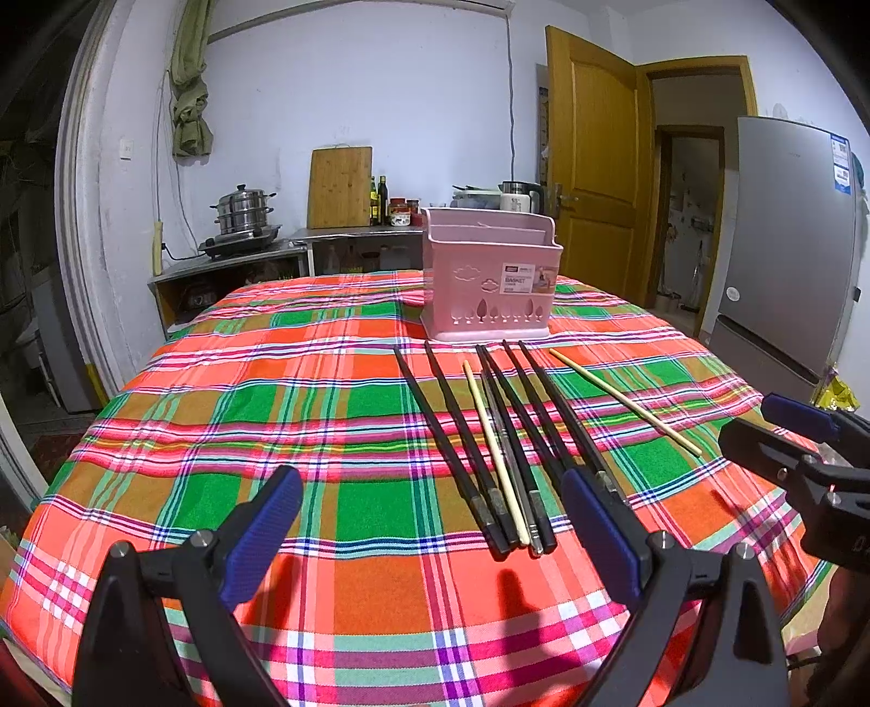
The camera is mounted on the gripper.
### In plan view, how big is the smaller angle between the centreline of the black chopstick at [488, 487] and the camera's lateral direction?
approximately 77°

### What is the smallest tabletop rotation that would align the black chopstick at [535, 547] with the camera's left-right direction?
approximately 89°

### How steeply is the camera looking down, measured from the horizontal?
approximately 27°

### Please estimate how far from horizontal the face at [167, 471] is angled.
approximately 0°

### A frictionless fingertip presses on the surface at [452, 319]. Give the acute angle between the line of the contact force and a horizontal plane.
approximately 2°

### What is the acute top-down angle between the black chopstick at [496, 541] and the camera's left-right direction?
approximately 58°

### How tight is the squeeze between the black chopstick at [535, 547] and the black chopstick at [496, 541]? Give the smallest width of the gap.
approximately 1 cm

